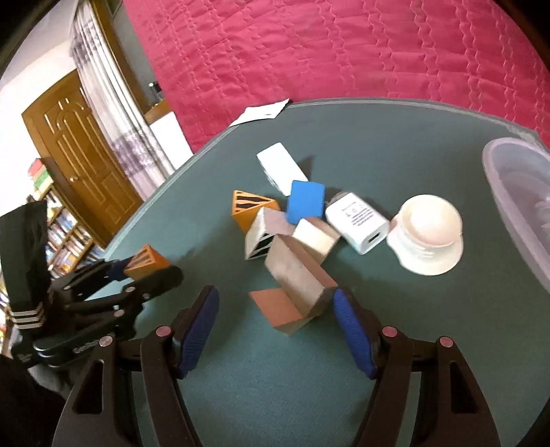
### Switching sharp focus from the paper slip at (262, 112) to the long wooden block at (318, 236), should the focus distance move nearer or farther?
nearer

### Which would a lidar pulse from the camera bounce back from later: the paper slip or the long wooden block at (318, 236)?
the paper slip

